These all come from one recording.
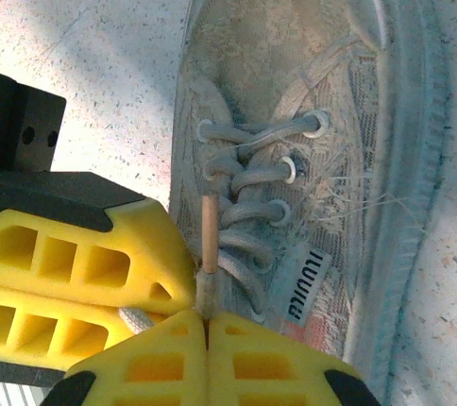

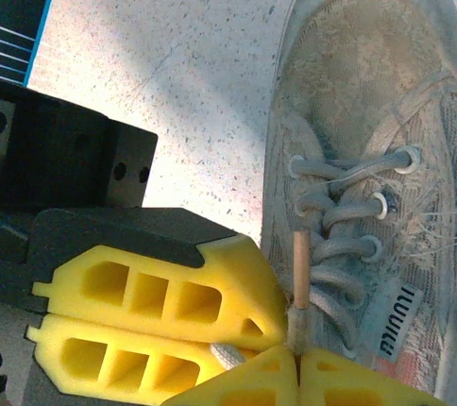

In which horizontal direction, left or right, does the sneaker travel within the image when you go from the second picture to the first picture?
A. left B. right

A. left

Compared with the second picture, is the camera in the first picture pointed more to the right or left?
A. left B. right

B. right

